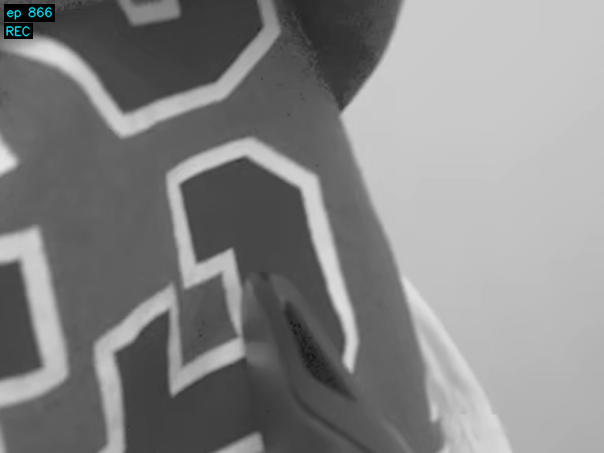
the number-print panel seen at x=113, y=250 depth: 9.4 centimetres.
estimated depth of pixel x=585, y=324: 56.3 centimetres.
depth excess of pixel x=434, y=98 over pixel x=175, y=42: 43.8 centimetres.
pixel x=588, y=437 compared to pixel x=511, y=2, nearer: Pixel x=511, y=2.
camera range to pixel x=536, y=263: 56.0 centimetres.
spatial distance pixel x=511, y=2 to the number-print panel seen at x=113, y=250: 45.9 centimetres.
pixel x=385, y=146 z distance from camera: 57.4 centimetres.
